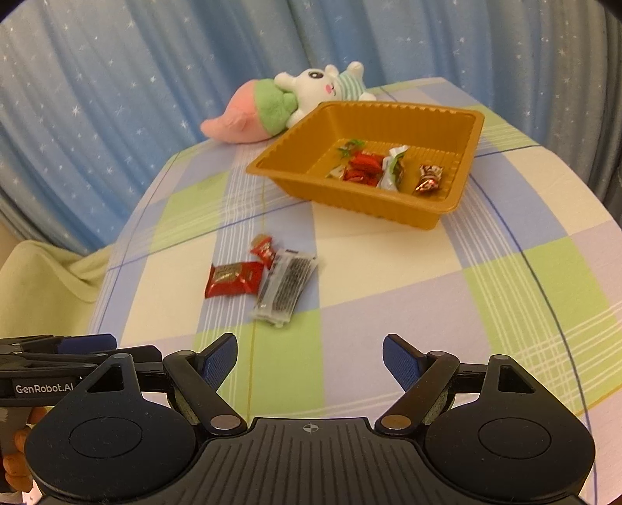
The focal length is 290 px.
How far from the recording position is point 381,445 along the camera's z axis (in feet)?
0.164

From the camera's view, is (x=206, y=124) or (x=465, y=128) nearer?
(x=465, y=128)

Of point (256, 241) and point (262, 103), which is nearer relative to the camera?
point (256, 241)

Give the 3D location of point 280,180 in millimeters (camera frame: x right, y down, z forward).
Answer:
(-39, -116, 368)

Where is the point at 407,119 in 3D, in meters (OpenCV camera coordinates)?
(0.146, -0.223, 0.378)

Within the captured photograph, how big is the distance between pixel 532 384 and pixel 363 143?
434mm

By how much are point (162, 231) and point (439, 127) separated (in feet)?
1.630

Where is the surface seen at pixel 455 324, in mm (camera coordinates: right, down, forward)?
(128, 49, 231)

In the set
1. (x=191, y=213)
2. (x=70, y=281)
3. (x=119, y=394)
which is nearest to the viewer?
(x=119, y=394)

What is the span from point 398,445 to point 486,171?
39.8 centimetres

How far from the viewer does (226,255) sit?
15.24 inches

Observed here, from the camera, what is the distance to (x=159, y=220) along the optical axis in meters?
0.522

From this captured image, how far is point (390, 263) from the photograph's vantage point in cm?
29.5

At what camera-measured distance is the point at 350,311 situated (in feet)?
0.905

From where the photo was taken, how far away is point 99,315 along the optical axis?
409 mm

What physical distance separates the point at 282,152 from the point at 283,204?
8.0 centimetres

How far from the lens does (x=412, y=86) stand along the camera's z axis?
57.6 cm

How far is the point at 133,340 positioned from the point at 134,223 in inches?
12.90

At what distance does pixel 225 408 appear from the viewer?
0.063m

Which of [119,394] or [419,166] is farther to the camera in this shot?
[419,166]

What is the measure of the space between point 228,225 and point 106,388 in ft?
1.252

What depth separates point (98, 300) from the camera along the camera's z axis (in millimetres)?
437

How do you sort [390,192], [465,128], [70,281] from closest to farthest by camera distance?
[390,192] → [465,128] → [70,281]
